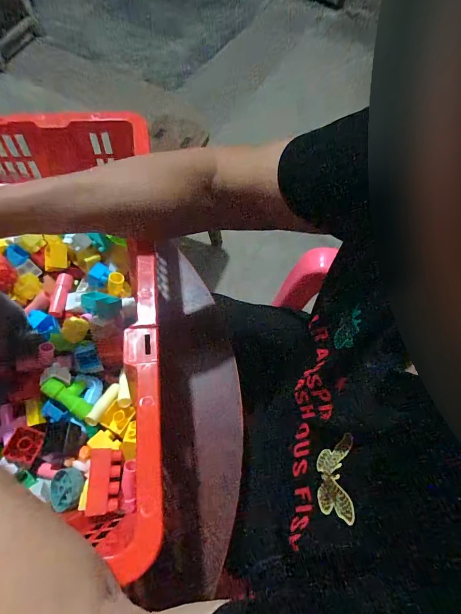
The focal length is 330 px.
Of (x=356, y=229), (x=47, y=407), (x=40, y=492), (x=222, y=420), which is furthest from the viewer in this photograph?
(x=222, y=420)

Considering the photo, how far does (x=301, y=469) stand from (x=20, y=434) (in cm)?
29.3

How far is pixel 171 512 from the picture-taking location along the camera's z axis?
34.7 cm

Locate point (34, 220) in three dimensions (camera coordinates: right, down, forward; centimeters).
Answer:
(-16.8, -7.4, 28.8)

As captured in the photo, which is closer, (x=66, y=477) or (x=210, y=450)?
(x=66, y=477)

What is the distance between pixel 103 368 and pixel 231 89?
39.2cm

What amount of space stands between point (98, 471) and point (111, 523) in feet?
0.156

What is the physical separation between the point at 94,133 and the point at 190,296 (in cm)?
23.9

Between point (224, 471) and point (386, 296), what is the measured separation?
261mm

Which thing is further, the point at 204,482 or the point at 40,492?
the point at 204,482

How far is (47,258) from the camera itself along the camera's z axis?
0.440 m

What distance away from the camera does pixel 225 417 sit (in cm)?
41.3

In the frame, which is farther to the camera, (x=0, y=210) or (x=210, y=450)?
(x=210, y=450)

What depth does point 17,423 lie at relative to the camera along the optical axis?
37.3 centimetres

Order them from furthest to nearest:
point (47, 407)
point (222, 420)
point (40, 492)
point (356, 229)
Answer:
point (222, 420)
point (47, 407)
point (40, 492)
point (356, 229)

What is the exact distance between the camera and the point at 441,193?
0.253m

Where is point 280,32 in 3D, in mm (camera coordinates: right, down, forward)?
(56, -307, 383)

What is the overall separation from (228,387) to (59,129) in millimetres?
381

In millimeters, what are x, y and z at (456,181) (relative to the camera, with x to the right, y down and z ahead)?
(164, -91, 247)

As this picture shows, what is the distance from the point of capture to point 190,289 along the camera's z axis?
48.6cm

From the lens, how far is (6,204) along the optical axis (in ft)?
0.890

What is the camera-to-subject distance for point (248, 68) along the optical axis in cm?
41.8

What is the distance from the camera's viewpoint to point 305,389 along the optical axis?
0.310 meters
